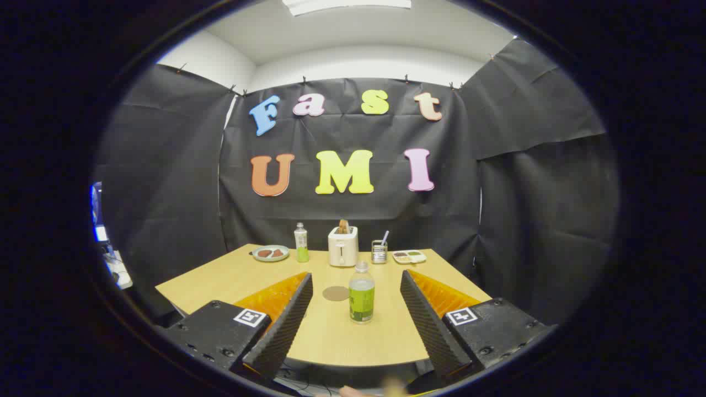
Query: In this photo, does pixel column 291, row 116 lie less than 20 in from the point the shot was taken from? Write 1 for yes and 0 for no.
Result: 0
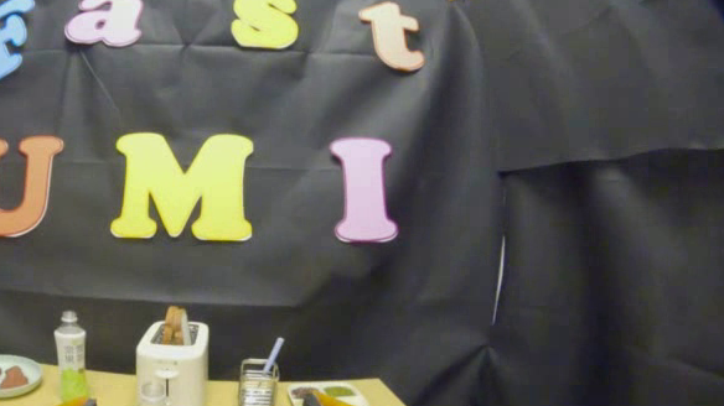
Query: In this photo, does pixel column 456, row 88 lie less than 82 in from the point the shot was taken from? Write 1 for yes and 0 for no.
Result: 1
